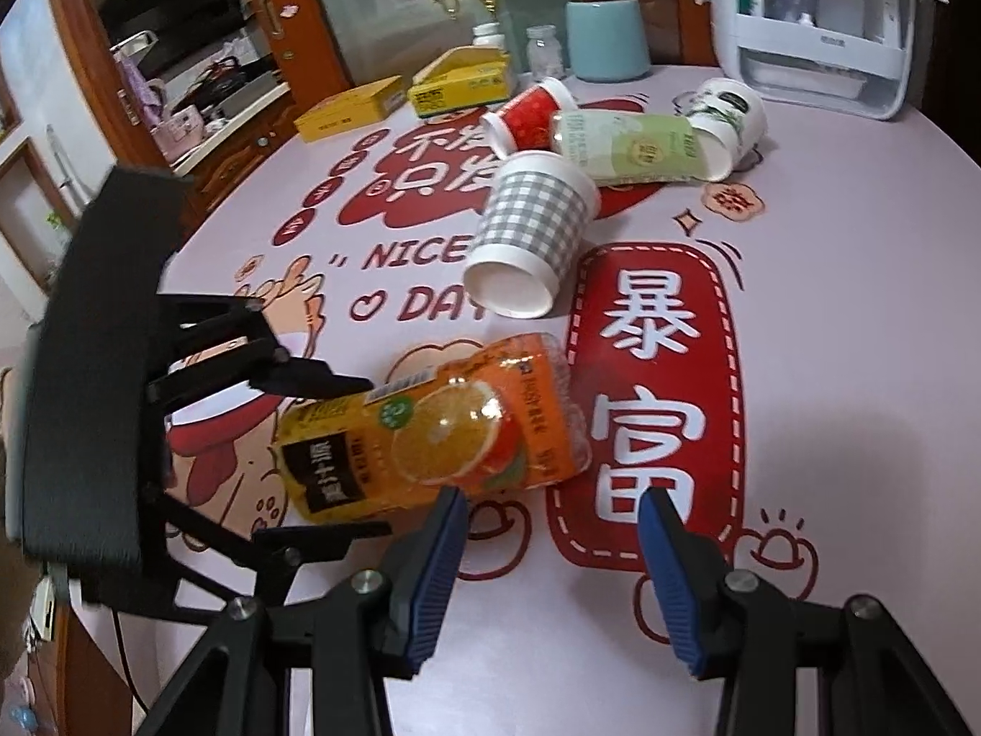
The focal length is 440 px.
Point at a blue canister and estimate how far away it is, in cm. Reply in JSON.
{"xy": [604, 21], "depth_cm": 41.9}
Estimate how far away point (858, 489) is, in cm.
17.1
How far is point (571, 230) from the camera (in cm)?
24.2
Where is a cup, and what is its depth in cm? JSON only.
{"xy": [540, 209], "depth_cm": 22.9}
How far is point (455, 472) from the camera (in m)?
0.159
